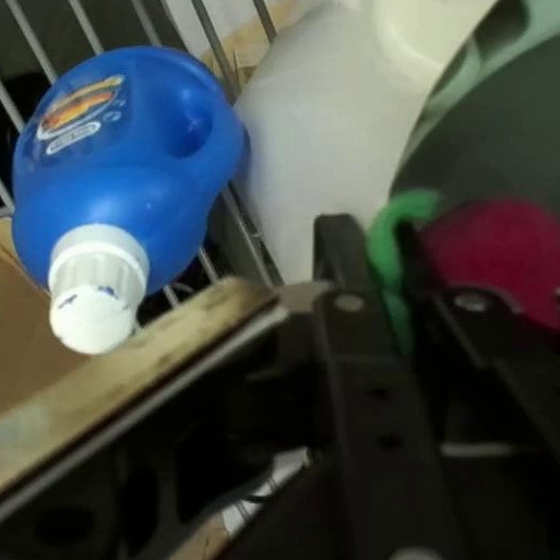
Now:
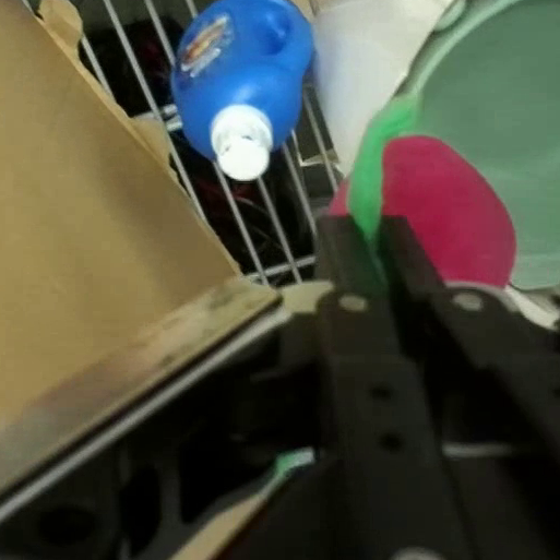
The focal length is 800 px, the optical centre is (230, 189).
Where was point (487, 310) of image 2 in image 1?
on the gripper
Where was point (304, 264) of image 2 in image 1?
hidden
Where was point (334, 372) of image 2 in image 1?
on the gripper
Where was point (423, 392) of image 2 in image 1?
on the gripper
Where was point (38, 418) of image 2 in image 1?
on the gripper
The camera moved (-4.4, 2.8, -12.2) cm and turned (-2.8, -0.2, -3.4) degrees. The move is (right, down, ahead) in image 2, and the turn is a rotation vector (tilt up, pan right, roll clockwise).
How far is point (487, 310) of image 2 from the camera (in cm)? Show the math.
Match in image 1: it moves with the camera, so can't triangulate
Depth by eye ≈ 12.7 cm
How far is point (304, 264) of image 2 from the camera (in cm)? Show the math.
Match in image 1: hidden, so can't triangulate
Depth by eye ≈ 48.7 cm
